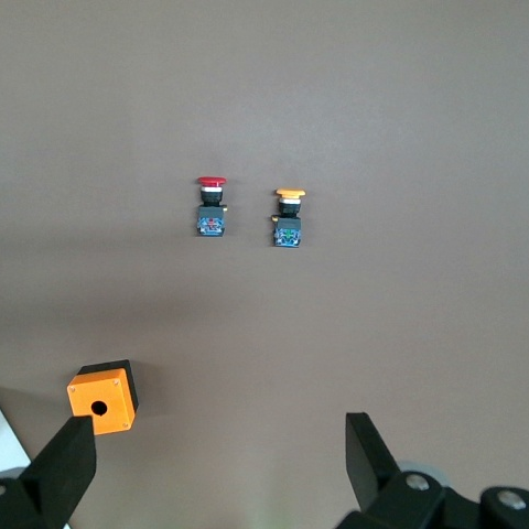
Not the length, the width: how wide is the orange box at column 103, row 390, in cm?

Around 8.6 cm, I'd say.

